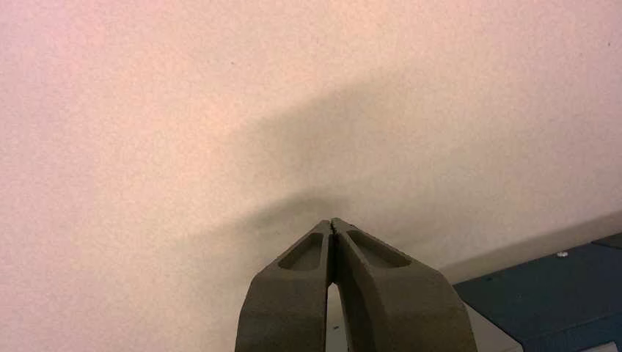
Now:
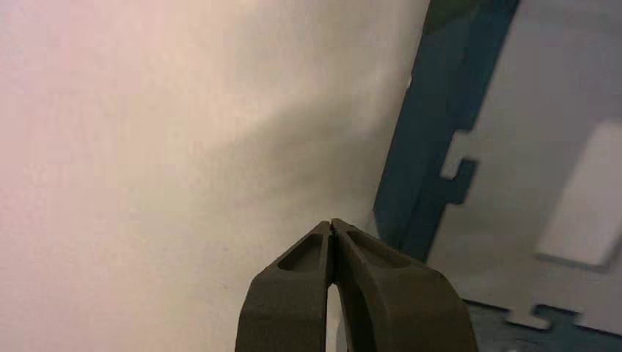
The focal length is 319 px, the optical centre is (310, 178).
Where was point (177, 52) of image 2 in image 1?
[142, 178]
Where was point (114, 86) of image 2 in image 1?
[75, 198]
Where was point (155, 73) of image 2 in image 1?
[118, 193]
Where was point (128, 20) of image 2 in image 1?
[107, 147]
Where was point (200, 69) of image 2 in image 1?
[159, 195]
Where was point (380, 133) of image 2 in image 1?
hidden
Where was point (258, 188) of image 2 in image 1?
[190, 310]
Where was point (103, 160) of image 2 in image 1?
[39, 265]
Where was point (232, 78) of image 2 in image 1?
[186, 206]
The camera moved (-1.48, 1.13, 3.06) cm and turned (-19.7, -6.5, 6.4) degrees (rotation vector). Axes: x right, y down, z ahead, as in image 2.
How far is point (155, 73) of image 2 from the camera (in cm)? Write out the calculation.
Same point in image 1: (118, 193)
Lens distortion: small
Without the rotation = (118, 193) rotated by (19.7, 6.5, -6.4) degrees = (156, 102)
Disparity in y = 102 - 73 = 29 px
Pixels from centre = 102 - 178 = -76 px
Depth = (focal length * move down - pixels from centre * move ahead) / disparity = (319 * 1.13 - (-76) * 3.06) / 29 = (360.47 - (-232.56)) / 29 = 593.03 / 29 = 20.4 cm
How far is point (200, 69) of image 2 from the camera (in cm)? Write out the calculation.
Same point in image 1: (159, 195)
Lens distortion: small
Without the rotation = (159, 195) rotated by (19.7, 6.5, -6.4) degrees = (194, 99)
Disparity in y = 99 - 69 = 30 px
Pixels from centre = 99 - 178 = -79 px
Depth = (focal length * move down - pixels from centre * move ahead) / disparity = (319 * 1.13 - (-79) * 3.06) / 30 = (360.47 - (-241.74)) / 30 = 602.21 / 30 = 20.1 cm
